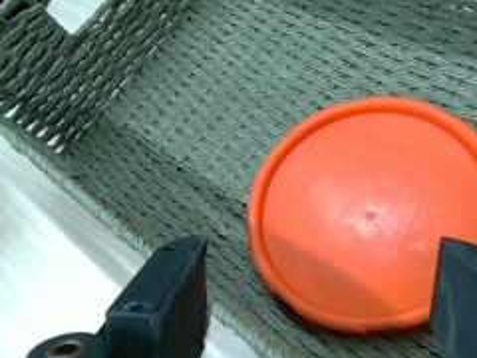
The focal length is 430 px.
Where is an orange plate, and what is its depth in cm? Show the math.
Position in the image: (378, 181)
Opposite edges: (286, 299), (463, 121)
Size in pixels = √((463 − 286)² + (299 − 121)²) = 251 px
True size ≈ 14.7 cm
Distance = focal length × true size / size in pixels = 430 × 14.7 / 251 = 25.2 cm
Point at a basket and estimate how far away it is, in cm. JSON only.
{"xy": [148, 104], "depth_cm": 38.5}
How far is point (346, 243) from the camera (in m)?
0.25
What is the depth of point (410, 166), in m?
0.26
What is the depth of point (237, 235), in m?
0.30
